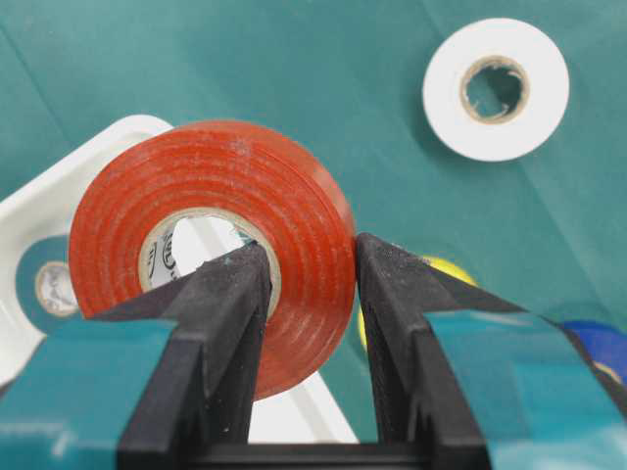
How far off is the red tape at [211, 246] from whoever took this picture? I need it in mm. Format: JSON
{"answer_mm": 409}

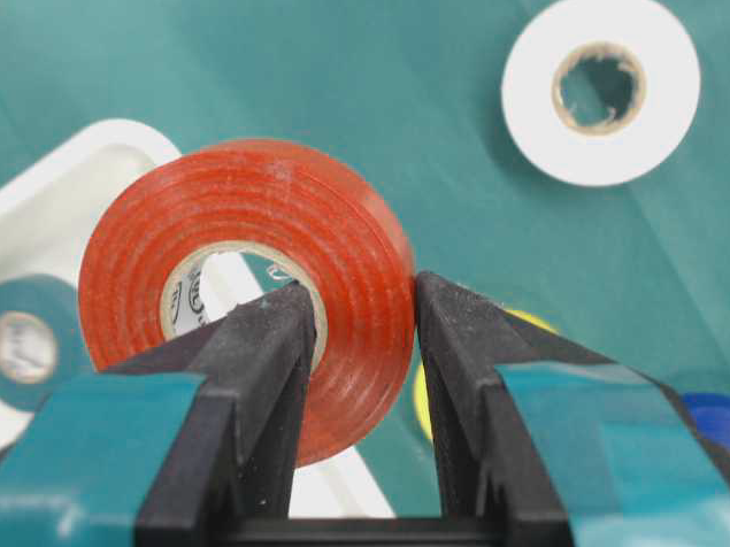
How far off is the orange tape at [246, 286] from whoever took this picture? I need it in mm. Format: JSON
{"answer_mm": 322}

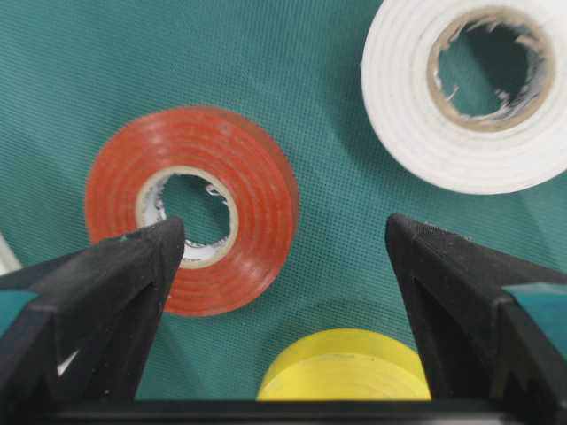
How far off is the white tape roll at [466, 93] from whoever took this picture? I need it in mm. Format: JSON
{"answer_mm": 185}

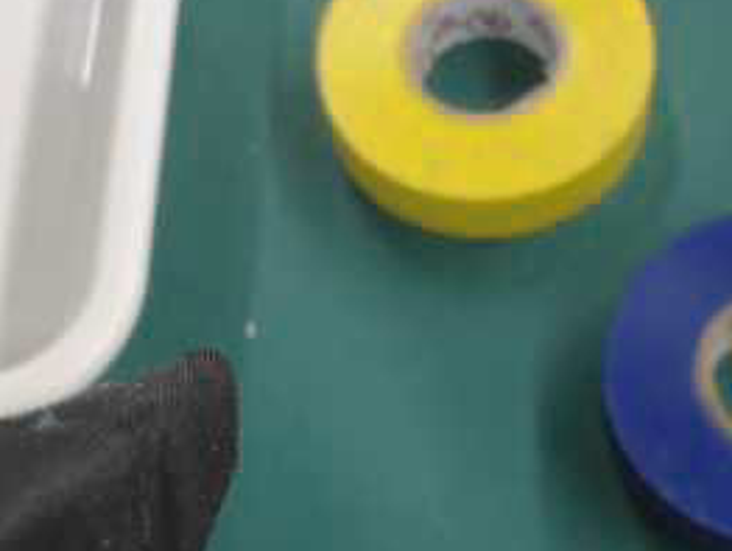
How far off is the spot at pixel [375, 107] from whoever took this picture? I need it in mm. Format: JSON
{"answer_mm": 387}

